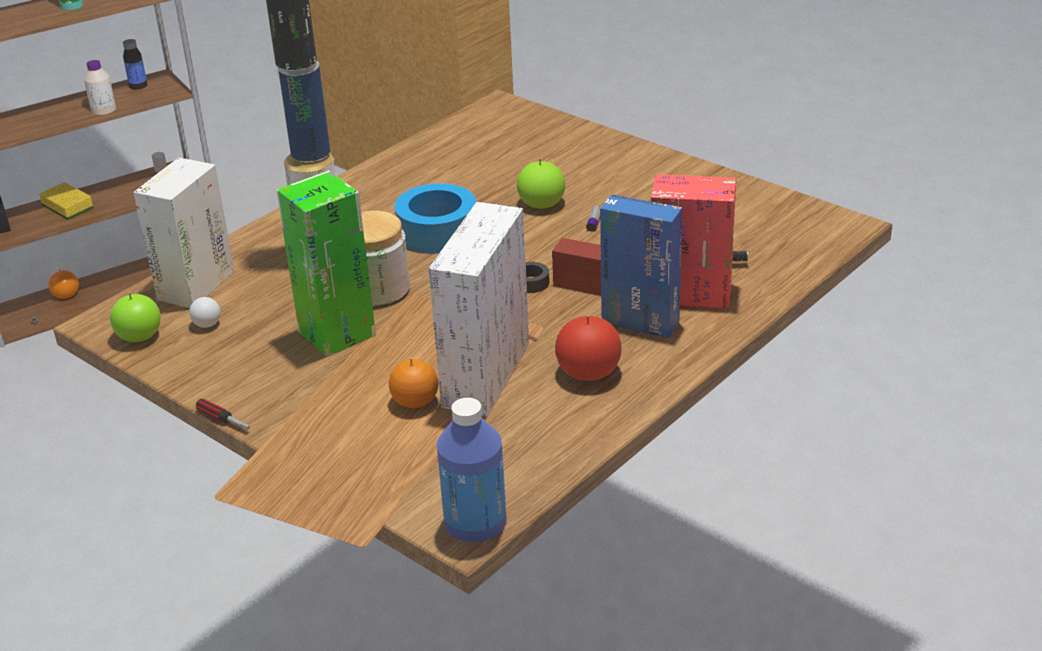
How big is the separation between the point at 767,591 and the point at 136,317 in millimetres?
1326

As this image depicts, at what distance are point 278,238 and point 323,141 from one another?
0.22 m

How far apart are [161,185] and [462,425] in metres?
0.63

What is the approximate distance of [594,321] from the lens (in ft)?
5.74

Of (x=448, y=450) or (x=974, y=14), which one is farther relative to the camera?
(x=974, y=14)

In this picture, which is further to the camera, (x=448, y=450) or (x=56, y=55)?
(x=56, y=55)

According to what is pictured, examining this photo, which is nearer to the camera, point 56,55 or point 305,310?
point 305,310

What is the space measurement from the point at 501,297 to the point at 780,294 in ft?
1.38

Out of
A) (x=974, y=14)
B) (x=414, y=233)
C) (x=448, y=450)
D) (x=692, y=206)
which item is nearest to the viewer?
(x=448, y=450)

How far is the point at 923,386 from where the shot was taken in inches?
123.05

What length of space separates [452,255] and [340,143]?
241.8 centimetres

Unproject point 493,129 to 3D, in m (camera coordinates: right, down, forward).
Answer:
(-0.044, -0.315, 2.335)

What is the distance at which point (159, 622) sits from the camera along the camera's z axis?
2645 millimetres

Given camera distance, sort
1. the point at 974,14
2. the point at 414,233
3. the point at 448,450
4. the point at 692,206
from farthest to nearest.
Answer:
the point at 974,14 > the point at 414,233 > the point at 692,206 > the point at 448,450

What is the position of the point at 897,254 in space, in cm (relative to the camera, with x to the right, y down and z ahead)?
(92.3, -17.5, 356.2)

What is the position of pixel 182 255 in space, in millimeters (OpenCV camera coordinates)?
(-441, -91, 1894)

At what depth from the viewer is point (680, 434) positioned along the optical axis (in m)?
3.03

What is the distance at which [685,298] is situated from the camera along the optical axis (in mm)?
1891

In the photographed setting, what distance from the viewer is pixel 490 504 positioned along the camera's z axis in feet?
5.00

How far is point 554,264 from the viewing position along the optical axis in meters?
1.93

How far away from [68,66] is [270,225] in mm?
2884

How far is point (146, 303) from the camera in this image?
73.21 inches

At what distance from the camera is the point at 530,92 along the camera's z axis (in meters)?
4.39
